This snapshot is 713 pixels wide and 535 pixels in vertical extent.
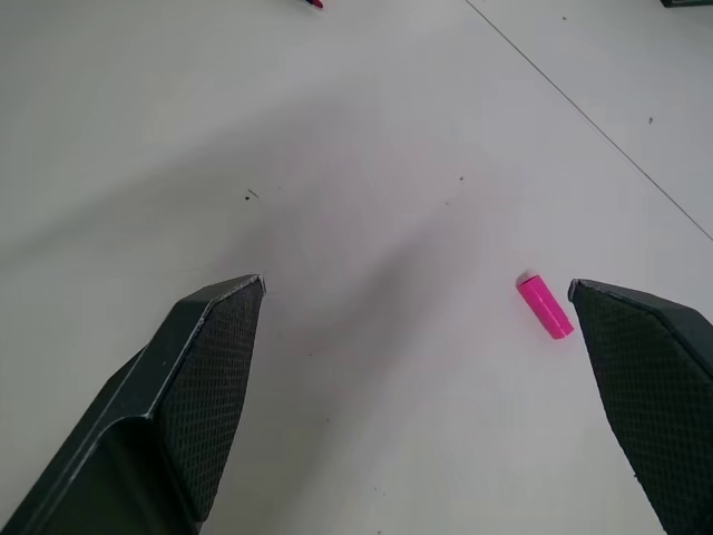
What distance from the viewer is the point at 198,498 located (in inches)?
2.59

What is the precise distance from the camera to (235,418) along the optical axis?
0.082 metres

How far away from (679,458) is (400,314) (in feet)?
0.447

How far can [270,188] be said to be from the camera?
0.201 meters

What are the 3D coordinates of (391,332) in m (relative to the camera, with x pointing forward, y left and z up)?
(0.193, -0.018, -0.029)

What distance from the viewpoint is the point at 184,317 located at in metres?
0.070

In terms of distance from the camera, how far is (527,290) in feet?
0.691

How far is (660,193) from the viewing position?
31.2cm

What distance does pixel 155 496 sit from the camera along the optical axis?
0.061m

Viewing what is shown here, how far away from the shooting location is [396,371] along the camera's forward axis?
7.28 inches

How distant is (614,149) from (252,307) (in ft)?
1.051

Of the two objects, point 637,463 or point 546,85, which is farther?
point 546,85

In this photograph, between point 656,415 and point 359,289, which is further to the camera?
point 359,289

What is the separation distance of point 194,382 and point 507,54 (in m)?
0.330

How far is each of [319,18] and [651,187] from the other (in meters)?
0.256

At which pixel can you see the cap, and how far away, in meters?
[544, 304], 0.203 meters

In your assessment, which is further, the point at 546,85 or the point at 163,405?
the point at 546,85

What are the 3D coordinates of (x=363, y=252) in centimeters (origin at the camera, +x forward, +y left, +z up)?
(20.7, -0.6, 0.7)
